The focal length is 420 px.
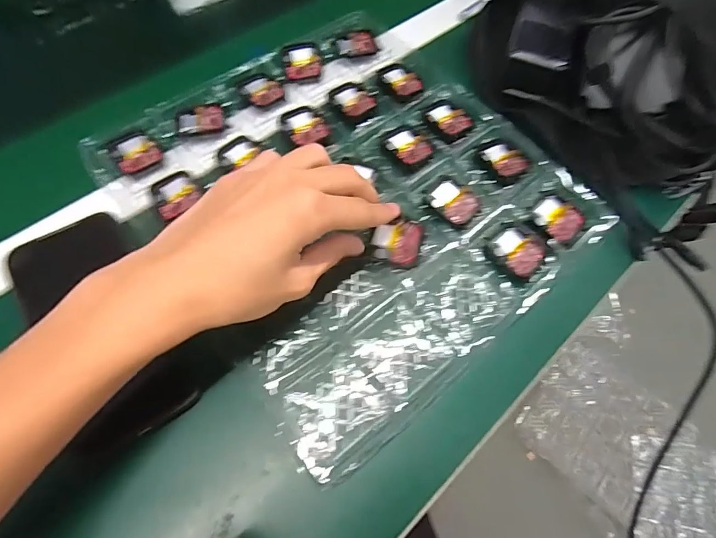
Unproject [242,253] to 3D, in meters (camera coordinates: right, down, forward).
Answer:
(-0.060, -0.008, 0.217)

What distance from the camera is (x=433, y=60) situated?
42.1 centimetres

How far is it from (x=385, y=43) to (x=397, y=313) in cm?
29.2

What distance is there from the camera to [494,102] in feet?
1.27

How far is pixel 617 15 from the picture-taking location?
1.095 feet

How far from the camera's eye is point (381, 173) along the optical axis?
0.36m

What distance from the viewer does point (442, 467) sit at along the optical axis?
281mm

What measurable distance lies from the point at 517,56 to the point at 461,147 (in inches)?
3.66

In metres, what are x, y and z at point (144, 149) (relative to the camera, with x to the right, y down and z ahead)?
(-0.179, -0.101, 0.352)

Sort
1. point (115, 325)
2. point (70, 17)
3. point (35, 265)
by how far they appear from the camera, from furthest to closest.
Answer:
point (70, 17), point (35, 265), point (115, 325)

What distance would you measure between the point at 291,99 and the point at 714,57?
0.36m

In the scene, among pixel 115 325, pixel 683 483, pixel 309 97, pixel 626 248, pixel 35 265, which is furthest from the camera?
pixel 683 483

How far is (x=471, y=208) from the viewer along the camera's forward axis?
344mm

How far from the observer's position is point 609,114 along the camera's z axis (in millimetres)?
354

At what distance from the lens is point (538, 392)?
3.152ft

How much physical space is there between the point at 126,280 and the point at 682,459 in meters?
1.15

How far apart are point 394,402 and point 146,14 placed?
75.2 cm

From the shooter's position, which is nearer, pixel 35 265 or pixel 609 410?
pixel 35 265

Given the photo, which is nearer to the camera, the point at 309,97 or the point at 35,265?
the point at 35,265

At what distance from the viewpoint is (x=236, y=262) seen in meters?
0.22

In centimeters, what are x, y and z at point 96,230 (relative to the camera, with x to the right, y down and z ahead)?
(-19.5, -2.9, 31.4)

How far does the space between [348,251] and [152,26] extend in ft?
2.20

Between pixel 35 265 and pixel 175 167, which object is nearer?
pixel 35 265
